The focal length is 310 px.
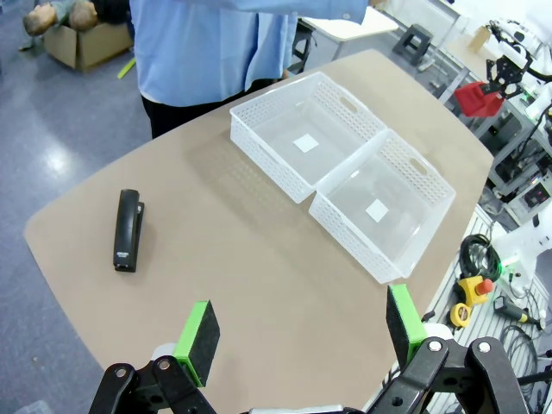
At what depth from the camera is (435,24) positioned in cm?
299.2

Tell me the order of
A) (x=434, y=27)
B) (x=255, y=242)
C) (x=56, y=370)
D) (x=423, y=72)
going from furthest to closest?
1. (x=434, y=27)
2. (x=423, y=72)
3. (x=56, y=370)
4. (x=255, y=242)

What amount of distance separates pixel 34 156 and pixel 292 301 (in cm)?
173.1

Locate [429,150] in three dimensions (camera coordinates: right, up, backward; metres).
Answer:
(0.427, 0.171, -0.794)

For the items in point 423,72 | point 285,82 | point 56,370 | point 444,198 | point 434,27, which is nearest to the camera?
point 444,198

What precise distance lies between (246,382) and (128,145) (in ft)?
5.091

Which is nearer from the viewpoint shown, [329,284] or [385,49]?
[329,284]

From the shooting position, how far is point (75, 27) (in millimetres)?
1395

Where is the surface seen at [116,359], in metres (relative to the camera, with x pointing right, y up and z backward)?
(-0.225, -0.207, -0.366)

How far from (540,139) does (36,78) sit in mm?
3594

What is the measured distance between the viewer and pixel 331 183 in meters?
0.571

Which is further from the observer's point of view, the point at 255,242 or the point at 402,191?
the point at 402,191

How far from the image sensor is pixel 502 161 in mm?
2077

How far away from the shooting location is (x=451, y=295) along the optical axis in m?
0.743

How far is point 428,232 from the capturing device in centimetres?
56.4

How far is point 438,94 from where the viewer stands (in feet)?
8.564

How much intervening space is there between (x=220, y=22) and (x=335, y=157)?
1.212 feet

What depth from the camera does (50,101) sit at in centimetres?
158.5

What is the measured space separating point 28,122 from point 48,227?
1.688m

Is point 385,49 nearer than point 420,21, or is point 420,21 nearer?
point 385,49

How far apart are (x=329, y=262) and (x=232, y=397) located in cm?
27.7

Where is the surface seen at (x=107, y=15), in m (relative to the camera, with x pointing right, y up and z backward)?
(-1.120, 1.292, -1.559)

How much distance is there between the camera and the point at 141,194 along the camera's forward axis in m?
0.499
